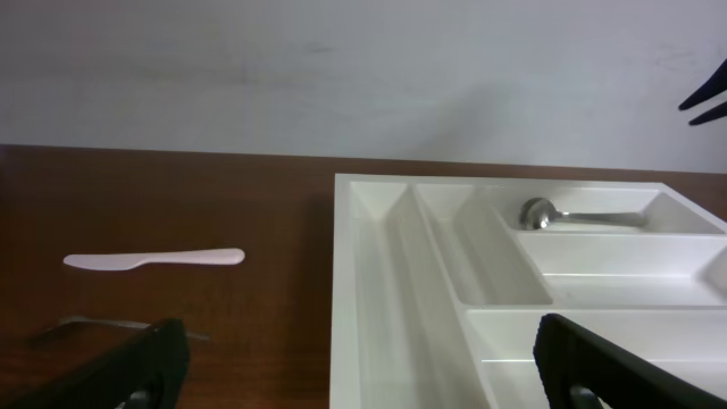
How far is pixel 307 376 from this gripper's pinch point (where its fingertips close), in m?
0.201

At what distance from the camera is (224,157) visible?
1.933 feet

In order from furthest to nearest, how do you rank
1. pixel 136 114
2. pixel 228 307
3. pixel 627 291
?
pixel 136 114 → pixel 627 291 → pixel 228 307

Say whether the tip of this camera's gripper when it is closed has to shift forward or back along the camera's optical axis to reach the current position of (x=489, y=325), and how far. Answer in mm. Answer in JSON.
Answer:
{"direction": "forward", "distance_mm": 184}

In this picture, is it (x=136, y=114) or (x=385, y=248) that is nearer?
(x=385, y=248)

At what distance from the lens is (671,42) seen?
560 mm

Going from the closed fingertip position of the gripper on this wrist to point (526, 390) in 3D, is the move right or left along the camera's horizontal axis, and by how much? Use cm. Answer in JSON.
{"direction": "right", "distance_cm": 12.2}

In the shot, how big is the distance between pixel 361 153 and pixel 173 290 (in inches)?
14.69

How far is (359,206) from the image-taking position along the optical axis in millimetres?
454

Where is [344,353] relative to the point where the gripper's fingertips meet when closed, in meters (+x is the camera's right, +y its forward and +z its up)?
(-0.012, 0.133, -0.058)

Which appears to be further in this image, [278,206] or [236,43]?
[236,43]

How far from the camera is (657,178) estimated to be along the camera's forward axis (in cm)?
63.0

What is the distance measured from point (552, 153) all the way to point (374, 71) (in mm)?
342

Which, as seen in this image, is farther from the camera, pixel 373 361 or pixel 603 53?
pixel 603 53

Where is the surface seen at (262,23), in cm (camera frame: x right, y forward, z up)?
(-14.5, 52.3, 26.0)

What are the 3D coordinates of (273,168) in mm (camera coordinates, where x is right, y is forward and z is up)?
(-141, 568, 57)

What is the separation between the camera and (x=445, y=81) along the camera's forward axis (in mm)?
573

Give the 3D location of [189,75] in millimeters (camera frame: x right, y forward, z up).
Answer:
(-264, 550, 195)

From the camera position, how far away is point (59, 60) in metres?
0.530

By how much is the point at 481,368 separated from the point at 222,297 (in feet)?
0.746

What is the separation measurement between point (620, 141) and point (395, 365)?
0.588m

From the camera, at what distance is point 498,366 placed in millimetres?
290

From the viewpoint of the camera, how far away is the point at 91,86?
54.9cm

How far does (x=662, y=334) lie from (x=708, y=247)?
163 mm

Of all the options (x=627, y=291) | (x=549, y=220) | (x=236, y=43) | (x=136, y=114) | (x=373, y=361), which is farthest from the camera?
(x=136, y=114)

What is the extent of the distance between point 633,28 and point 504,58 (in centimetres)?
19.5

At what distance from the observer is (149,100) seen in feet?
1.848
